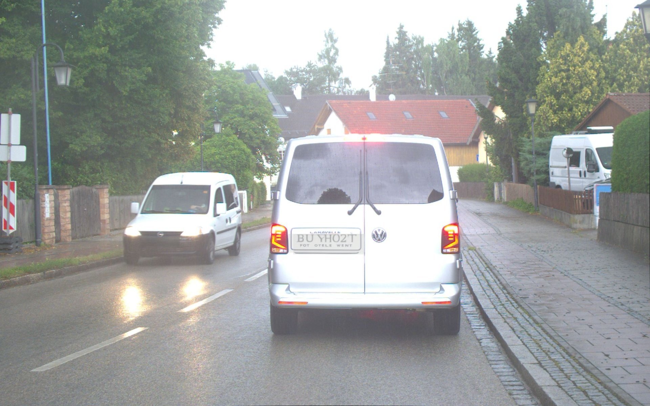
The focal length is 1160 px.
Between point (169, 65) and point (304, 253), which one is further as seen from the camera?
point (169, 65)

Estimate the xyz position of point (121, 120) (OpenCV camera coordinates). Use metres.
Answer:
(-5.81, -2.25, 33.53)

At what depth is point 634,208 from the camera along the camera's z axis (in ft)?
73.7

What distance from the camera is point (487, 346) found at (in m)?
10.5

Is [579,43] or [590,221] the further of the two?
[579,43]

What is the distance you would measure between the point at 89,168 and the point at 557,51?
74.2 feet

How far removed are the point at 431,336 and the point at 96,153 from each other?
22.9 meters

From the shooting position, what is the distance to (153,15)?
32.7m

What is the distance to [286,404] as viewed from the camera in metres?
7.93

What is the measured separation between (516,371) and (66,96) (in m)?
24.0

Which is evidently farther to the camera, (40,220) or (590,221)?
(590,221)

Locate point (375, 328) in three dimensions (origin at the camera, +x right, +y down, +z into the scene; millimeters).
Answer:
(473, 1156, 10461)

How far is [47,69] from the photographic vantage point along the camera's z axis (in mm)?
31591

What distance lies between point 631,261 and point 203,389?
11.9m

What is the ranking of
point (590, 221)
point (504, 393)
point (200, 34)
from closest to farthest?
point (504, 393) < point (590, 221) < point (200, 34)

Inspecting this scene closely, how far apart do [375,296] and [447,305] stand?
0.65 m

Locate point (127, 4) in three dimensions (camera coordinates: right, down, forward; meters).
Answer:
(-5.34, -5.27, 31.66)

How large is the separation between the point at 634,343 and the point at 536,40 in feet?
135

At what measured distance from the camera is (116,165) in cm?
3379

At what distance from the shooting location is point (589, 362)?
9042 mm

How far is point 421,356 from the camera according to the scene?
10.4 m

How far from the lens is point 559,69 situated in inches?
1862

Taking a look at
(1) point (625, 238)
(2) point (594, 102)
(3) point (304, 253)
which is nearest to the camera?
(3) point (304, 253)
